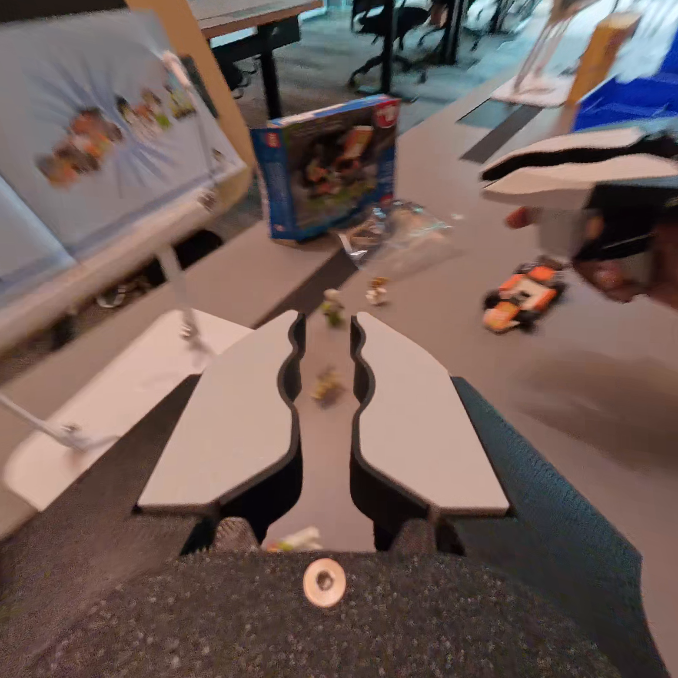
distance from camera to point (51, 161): 18.4 cm
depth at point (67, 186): 18.9 cm
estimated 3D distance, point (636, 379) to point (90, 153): 46.6 cm
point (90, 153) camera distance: 19.6 cm
